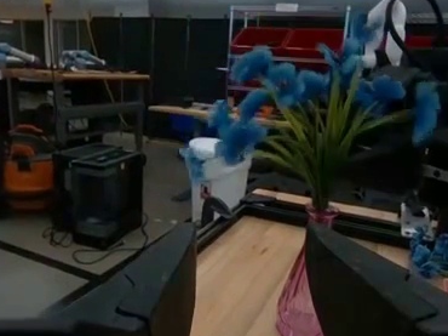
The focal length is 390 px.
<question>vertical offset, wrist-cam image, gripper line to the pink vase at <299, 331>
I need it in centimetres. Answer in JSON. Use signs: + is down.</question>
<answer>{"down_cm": 22.6}</answer>
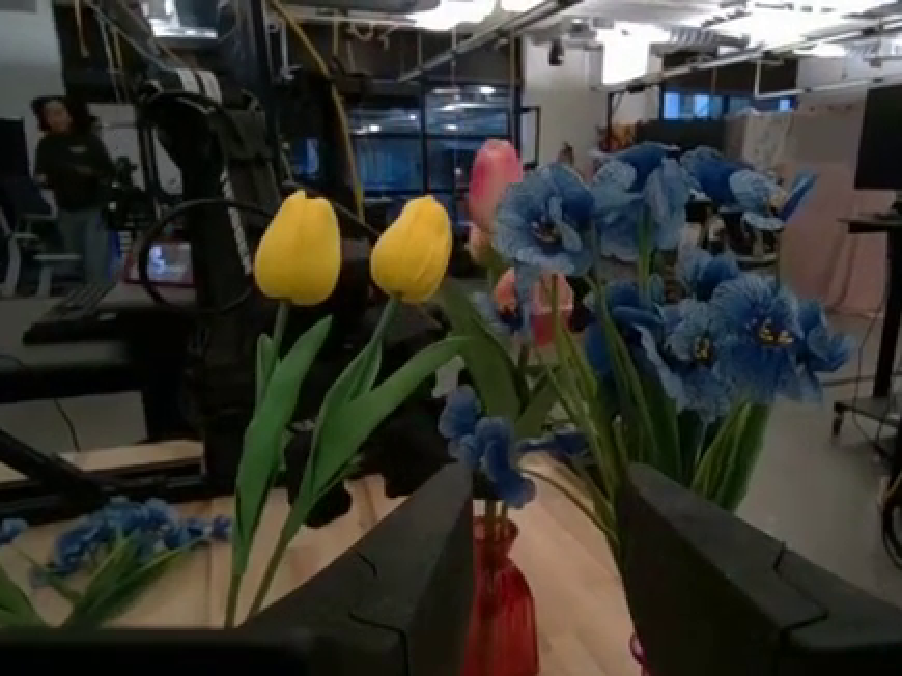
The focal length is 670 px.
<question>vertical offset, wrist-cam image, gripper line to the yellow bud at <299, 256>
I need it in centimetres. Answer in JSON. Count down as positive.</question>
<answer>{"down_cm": -0.6}</answer>
